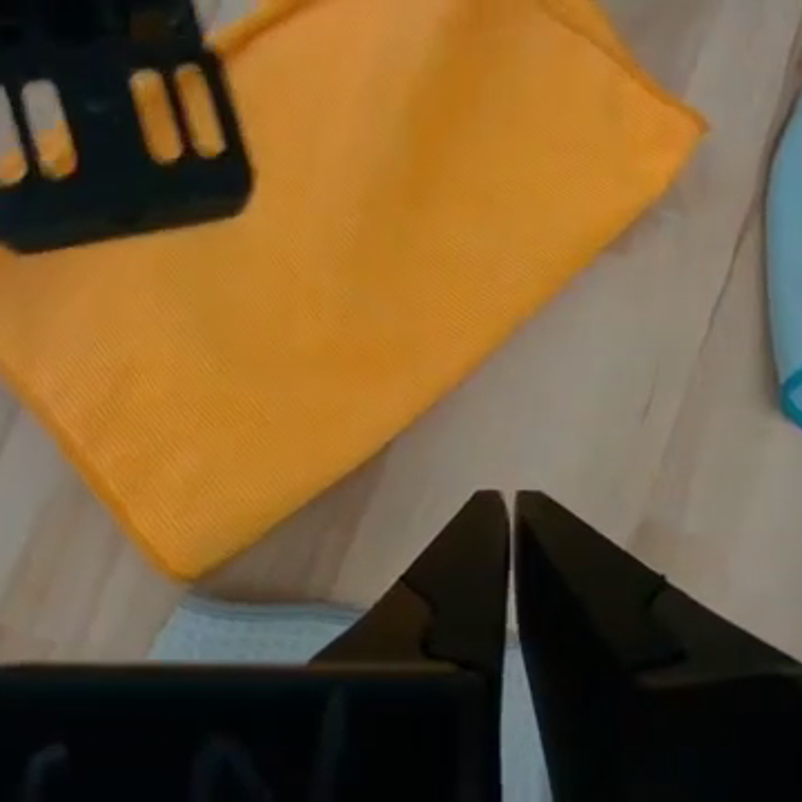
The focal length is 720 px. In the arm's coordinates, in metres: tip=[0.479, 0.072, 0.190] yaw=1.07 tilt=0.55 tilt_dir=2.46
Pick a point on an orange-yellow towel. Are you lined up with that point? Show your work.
Orange-yellow towel: at (221, 353)
Spot straight below the gripper: (430, 544)
Offset right in the picture ≈ -0.085 m
Offset up in the picture ≈ 0.076 m
Picture right, in the arm's axes = (cos(yaw), sin(yaw)) = (cos(1.07), sin(1.07)) = (0.480, 0.877)
Picture up, in the arm's axes = (-sin(yaw), cos(yaw)) = (-0.877, 0.480)
Move = offset right · picture right + offset up · picture up = -0.085 · (0.480, 0.877) + 0.076 · (-0.877, 0.480) = (-0.107, -0.038) m
Target = tip + move = (0.479, 0.072) + (-0.107, -0.038) = (0.372, 0.034) m
Length of the move = √((-0.107)² + (-0.038)²) = 0.114 m
Lined up (within 0.02 m)? 0.114 ≥ 0.02, so no
